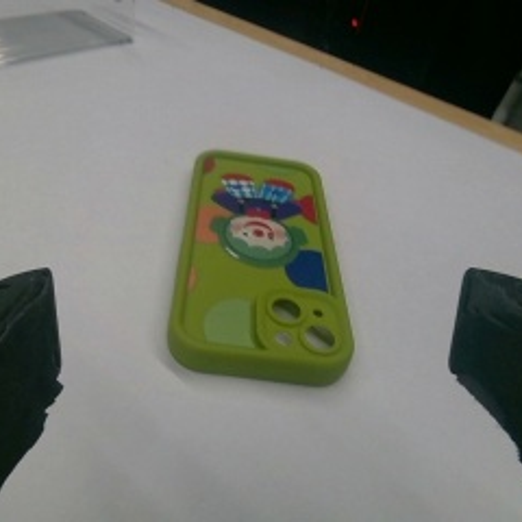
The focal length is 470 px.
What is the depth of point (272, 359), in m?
0.180
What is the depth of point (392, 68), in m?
1.718
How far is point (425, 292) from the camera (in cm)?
23.5
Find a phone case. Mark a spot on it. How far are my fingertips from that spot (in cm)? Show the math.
Where the fingertips would meet: at (249, 288), depth ≈ 11.2 cm
Phone case: at (259, 327), depth ≈ 19.0 cm
Ahead = object depth - fingertip depth = 19.0 - 11.2 = 7.8 cm
Right of the fingertips ≈ 1.0 cm
Down from the fingertips ≈ 2.0 cm
Total distance = √(ahead² + right² + down²) = √(7.8² + 1.0² + 2.0²) = 8.1 cm
